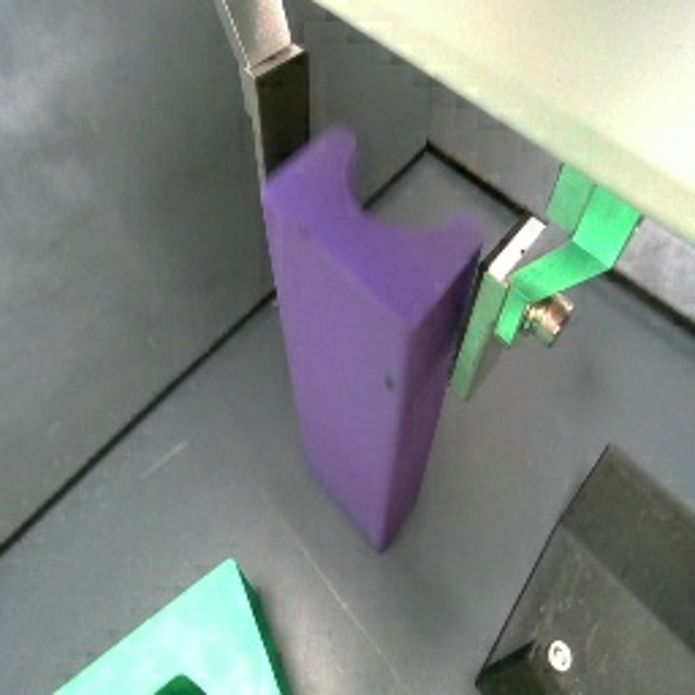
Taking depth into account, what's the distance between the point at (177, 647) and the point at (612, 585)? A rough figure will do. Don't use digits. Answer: twenty centimetres
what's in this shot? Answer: A purple block with a curved notch in its top is between two gripper fingers, with a green piece and a dark angular piece in the foreground.
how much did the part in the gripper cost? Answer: Can't tell its cost from a photo.
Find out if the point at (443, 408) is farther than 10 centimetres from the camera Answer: yes
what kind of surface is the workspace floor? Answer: It's a flat, grey surface with some light scratches.
